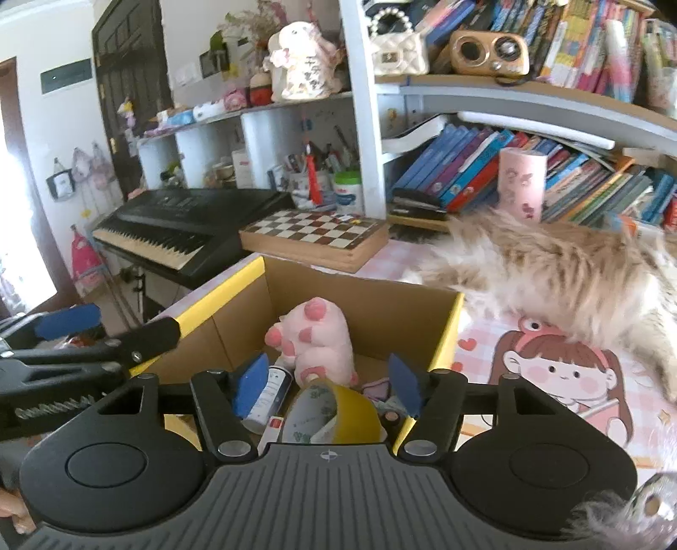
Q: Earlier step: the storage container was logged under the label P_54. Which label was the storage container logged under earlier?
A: The storage container was logged under the label P_54.
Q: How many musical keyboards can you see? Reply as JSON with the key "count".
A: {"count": 1}
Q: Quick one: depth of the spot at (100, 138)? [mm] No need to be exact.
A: 1781
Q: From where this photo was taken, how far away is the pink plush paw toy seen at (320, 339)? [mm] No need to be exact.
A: 295
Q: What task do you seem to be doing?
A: I seem to be putting items into a cardboard box or taking them out of it.
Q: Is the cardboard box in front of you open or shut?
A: Open
